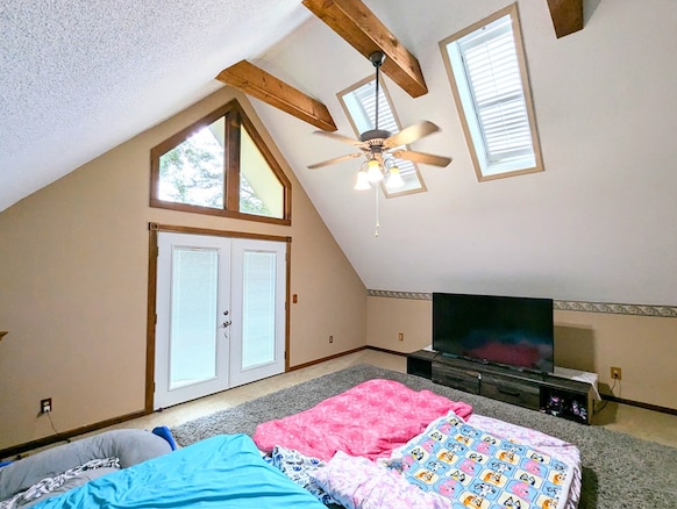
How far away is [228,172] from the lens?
13.3 ft

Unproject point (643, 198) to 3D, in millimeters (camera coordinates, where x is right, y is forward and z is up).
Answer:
(2509, 2836, 463)

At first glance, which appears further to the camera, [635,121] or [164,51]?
[635,121]

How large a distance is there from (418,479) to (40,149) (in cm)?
259

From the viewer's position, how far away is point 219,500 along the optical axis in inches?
51.8

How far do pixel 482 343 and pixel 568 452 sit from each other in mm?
1898

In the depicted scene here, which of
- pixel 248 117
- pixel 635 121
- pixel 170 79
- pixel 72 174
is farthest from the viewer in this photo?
pixel 248 117

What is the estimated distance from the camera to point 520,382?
363cm

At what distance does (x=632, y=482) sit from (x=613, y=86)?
268 cm

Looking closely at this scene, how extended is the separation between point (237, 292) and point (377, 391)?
1.99m

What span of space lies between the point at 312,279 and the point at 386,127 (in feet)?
7.90

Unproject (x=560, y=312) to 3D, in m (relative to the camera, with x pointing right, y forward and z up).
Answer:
(2.70, 4.18, -0.70)

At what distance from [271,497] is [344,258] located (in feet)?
14.4

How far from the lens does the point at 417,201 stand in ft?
13.1

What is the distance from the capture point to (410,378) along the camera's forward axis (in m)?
4.33

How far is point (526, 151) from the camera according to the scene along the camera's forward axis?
313 cm

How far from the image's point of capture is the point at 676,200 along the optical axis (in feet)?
8.98

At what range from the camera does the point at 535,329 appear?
3797 mm

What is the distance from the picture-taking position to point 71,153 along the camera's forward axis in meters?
2.17

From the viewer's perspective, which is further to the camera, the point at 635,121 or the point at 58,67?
the point at 635,121

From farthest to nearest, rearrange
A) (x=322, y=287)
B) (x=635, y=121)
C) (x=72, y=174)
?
1. (x=322, y=287)
2. (x=72, y=174)
3. (x=635, y=121)

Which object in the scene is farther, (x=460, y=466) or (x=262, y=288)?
(x=262, y=288)

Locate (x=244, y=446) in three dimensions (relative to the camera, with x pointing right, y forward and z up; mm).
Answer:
(-481, 1733, -989)
